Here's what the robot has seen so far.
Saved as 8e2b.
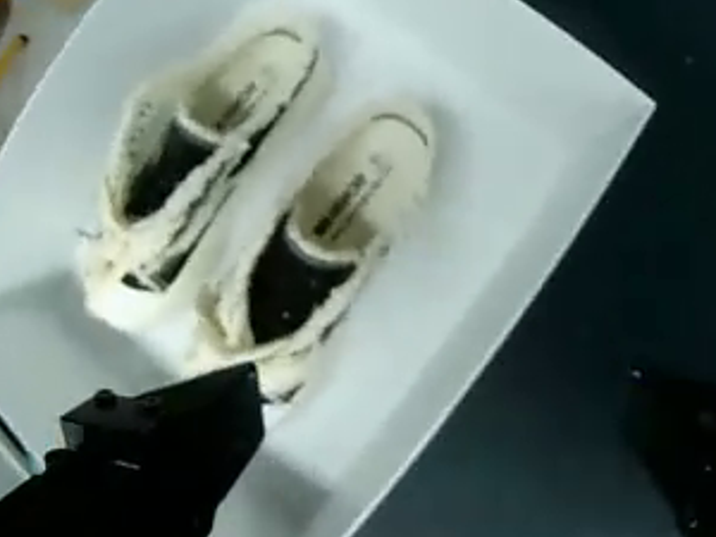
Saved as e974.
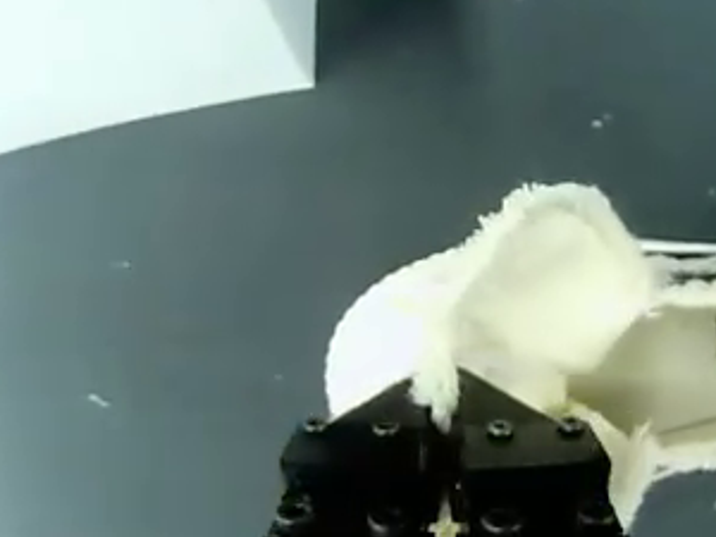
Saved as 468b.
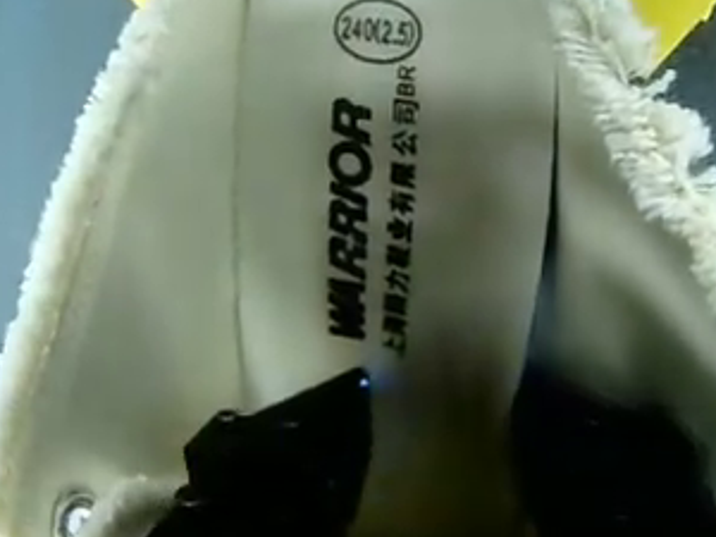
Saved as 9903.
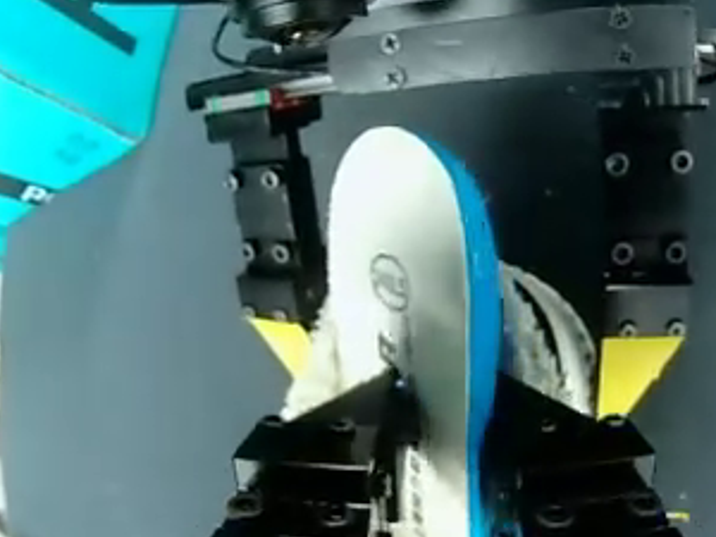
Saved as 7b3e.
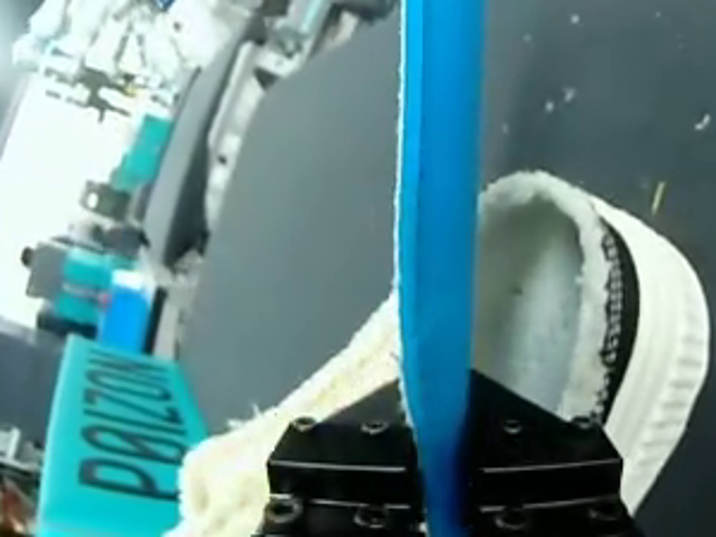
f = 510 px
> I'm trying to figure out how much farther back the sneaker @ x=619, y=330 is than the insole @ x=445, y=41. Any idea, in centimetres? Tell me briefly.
by 2.9 cm
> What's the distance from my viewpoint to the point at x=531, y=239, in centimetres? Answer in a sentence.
That's 12.6 cm.
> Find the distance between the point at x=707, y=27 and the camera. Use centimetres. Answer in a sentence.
I'd estimate 12.4 cm.
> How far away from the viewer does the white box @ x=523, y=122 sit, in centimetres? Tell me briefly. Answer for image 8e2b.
Roughly 35.0 cm.
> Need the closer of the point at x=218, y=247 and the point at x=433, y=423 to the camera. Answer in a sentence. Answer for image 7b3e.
Pretty sure it's the point at x=433, y=423.
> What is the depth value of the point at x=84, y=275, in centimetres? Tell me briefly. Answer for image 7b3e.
Roughly 173.8 cm.
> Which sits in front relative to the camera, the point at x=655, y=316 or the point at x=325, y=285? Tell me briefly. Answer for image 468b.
The point at x=655, y=316, I think.
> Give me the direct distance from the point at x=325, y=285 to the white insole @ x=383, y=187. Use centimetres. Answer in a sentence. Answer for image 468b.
It's about 2.5 cm.
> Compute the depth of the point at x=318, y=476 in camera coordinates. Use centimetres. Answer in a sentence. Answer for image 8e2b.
I'd say 38.3 cm.
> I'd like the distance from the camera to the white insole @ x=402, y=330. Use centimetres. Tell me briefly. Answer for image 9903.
Estimated at 11.9 cm.
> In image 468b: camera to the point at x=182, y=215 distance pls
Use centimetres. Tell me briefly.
9.8 cm.
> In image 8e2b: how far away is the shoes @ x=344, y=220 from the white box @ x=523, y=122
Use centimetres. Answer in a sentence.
It's about 15.1 cm.
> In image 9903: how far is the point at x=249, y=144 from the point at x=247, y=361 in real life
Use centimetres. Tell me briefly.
Just about 11.0 cm.
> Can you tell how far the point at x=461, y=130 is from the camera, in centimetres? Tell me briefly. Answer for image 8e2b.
About 35.8 cm.
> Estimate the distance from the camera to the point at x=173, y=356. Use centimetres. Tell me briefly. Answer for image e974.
About 24.4 cm.
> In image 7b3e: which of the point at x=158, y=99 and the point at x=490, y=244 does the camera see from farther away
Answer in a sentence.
It's the point at x=158, y=99.
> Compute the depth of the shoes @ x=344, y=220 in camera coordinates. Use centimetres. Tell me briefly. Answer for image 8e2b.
34.5 cm, roughly.
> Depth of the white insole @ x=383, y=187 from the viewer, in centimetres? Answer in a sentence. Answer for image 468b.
That's 9.3 cm.
